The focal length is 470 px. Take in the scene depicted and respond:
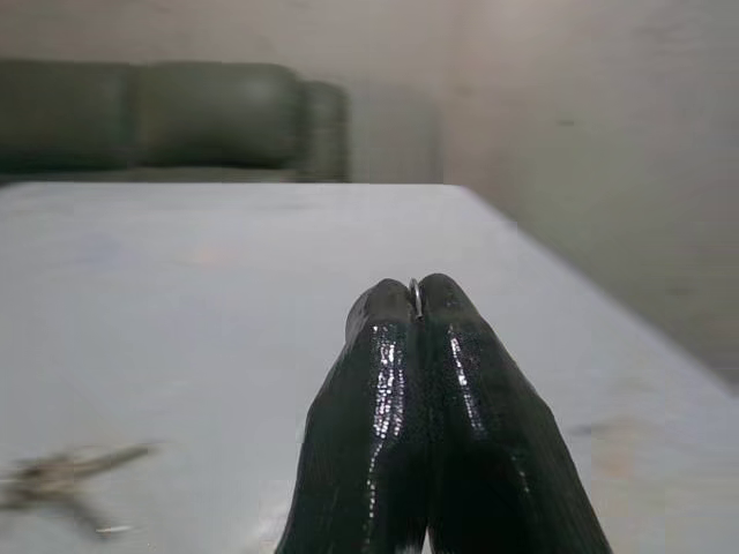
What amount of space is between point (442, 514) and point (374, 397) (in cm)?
1.8

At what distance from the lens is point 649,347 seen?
1.083 ft

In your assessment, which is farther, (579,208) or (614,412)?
(579,208)

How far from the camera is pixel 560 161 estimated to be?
35.67 inches

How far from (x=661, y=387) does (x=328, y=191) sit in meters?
0.675

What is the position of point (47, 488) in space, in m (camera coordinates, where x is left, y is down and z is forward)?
(0.136, 0.092, 0.197)

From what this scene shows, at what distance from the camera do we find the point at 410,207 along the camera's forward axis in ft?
2.598

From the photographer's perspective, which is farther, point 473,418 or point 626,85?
point 626,85

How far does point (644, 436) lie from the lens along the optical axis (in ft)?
0.801

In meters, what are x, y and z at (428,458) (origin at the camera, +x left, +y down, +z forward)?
(-0.008, 0.026, 0.063)

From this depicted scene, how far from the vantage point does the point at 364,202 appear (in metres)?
0.835

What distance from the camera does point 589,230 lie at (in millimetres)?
828

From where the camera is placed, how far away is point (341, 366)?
71mm

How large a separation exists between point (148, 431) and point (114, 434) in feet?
0.050

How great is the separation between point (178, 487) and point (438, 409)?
182 millimetres

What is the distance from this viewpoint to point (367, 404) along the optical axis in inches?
2.44

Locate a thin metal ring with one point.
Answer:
[416,294]
